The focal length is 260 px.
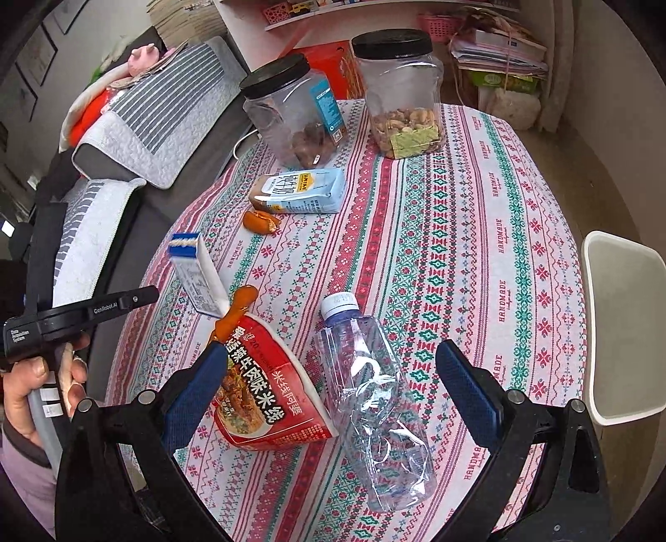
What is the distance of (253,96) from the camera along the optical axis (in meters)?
0.247

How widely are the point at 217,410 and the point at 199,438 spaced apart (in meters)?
0.106

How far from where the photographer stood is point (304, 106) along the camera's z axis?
26.8 cm

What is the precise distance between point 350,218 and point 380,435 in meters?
0.228

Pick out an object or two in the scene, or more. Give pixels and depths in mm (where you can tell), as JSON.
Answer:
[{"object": "white trash bin", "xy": [620, 334]}, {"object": "orange wrapper", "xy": [235, 311], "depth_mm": 261}, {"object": "red noodle bowl", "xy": [267, 388], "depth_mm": 181}, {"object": "crushed clear water bottle", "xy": [375, 396]}, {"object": "light blue milk carton", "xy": [304, 191], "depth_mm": 304}]

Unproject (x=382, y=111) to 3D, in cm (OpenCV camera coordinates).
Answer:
(6.0, -19.7, 26.7)

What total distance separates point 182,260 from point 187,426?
21.7 cm

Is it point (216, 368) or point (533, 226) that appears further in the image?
point (533, 226)

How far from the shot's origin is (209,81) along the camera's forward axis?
0.662 m

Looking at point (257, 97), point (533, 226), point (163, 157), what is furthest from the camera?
point (163, 157)

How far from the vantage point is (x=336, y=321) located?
20.1 centimetres

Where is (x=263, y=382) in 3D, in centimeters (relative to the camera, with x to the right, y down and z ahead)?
(-5.5, 8.7, 18.4)

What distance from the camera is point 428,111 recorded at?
25.6 cm

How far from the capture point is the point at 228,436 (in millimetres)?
162

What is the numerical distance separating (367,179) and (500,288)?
20.8 cm

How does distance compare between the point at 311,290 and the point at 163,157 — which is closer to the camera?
the point at 311,290

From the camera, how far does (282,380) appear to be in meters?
0.186

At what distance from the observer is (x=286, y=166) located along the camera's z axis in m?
0.372
